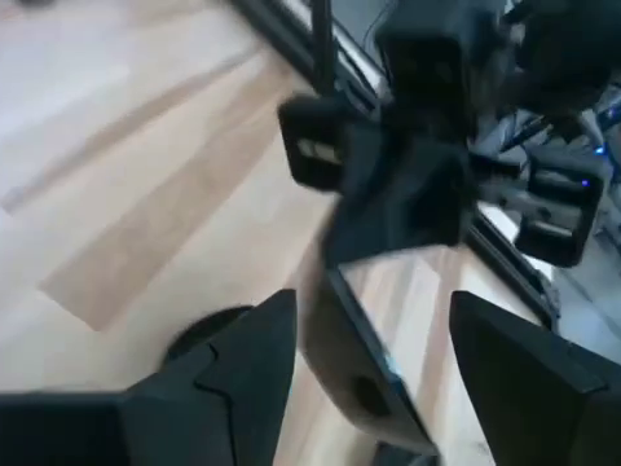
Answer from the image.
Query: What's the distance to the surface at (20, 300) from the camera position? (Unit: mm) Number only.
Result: 255
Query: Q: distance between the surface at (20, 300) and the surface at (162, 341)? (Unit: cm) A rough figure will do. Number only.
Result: 9
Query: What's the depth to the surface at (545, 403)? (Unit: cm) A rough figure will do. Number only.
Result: 6
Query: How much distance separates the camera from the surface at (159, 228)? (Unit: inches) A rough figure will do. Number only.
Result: 13
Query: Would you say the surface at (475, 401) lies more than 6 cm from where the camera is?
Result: yep
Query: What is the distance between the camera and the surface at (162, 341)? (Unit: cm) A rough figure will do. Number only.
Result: 29
